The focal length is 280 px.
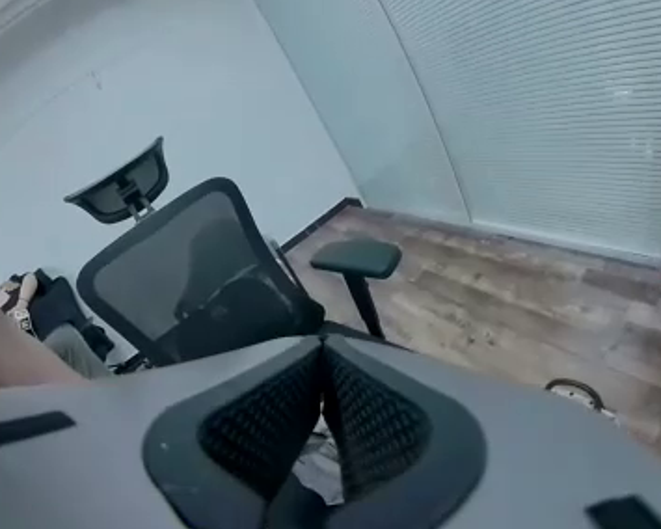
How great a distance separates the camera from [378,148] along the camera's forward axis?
5.771 feet

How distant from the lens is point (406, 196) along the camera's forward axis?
1906 mm

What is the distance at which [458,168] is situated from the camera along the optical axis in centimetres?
133.8

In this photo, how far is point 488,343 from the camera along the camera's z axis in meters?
1.035

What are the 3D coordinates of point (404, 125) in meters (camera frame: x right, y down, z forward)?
(0.424, -0.764, 1.418)

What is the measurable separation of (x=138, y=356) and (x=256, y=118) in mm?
2163

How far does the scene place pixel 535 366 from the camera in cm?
86.9

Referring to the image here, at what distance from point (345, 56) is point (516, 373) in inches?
69.33

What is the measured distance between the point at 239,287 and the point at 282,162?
1661 mm

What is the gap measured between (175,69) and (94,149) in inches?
34.13

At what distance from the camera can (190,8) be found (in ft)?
4.837

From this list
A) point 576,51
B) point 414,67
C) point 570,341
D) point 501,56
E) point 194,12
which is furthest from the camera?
point 194,12

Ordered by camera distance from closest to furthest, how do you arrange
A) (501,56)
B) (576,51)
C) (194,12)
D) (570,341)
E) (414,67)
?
1. (576,51)
2. (501,56)
3. (570,341)
4. (414,67)
5. (194,12)

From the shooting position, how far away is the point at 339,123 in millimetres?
1931

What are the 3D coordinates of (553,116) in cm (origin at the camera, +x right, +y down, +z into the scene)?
(82.4, -49.7, 76.9)

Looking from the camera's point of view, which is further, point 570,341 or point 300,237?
point 300,237

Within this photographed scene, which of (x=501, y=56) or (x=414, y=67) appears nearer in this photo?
(x=501, y=56)

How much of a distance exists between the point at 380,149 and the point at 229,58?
4.559 feet

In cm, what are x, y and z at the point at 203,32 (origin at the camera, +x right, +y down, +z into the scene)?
(-99.8, -172.6, 158.4)

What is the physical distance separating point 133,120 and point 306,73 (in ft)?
4.466

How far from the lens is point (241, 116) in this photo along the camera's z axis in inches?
76.04

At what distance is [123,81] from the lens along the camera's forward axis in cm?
150.8

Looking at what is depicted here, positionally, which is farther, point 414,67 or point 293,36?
point 293,36
